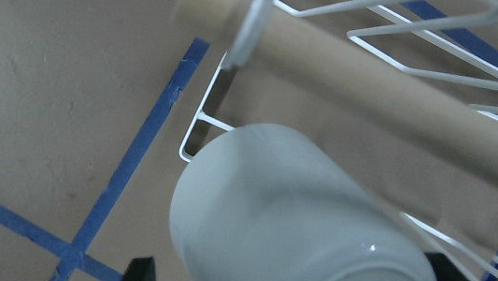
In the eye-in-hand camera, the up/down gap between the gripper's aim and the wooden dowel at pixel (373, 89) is 2.7 inches up.
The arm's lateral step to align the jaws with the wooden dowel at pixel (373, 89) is 0.5 inches right.
